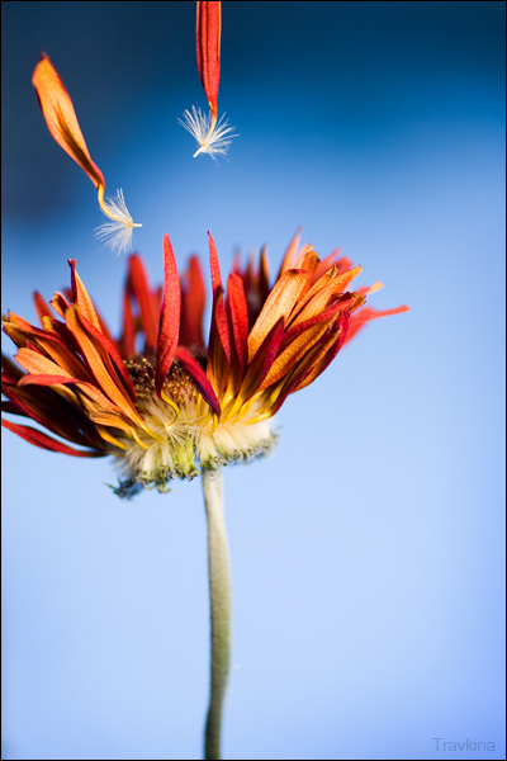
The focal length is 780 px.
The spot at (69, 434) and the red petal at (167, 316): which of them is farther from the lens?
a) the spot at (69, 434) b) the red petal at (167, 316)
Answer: a
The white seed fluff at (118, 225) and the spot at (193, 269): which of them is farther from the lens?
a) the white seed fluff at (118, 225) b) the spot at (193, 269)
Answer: b
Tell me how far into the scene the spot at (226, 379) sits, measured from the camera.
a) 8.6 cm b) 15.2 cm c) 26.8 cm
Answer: b
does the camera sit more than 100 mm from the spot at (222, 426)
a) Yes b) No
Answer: a
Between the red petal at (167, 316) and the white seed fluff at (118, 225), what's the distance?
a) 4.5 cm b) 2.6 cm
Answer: b
